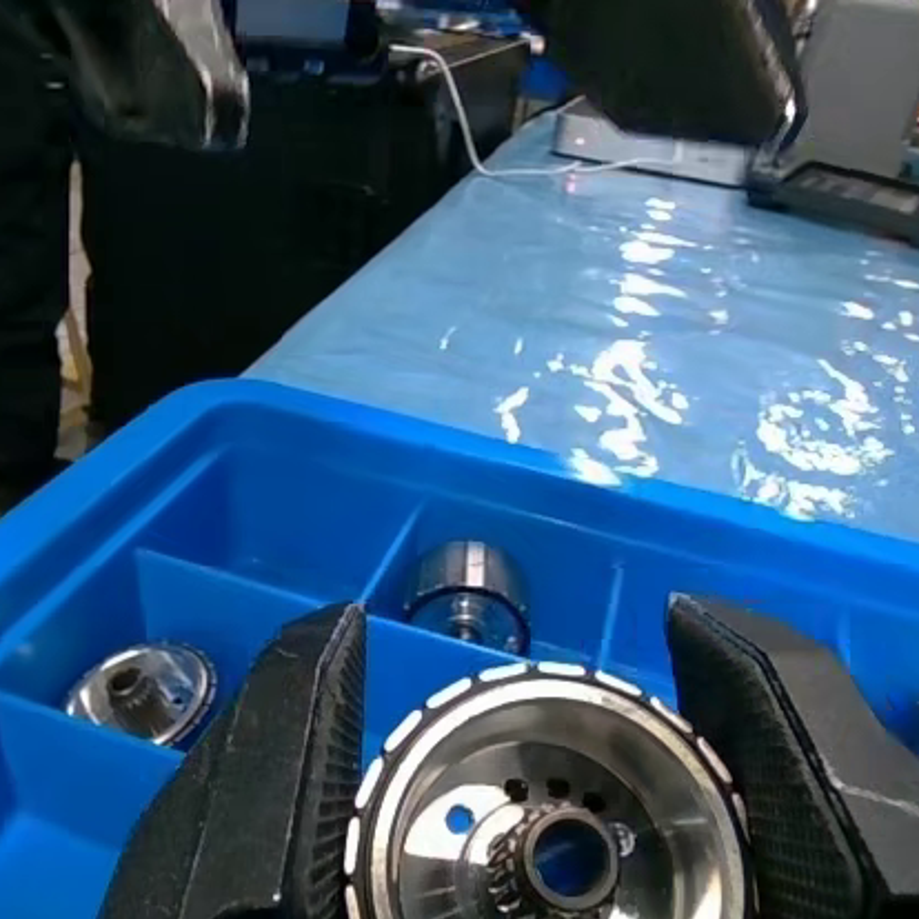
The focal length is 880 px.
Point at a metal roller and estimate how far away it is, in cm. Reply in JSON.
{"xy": [471, 593], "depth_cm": 20.7}
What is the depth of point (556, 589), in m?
0.222
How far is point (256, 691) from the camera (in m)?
0.079
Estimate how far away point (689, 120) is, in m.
0.105
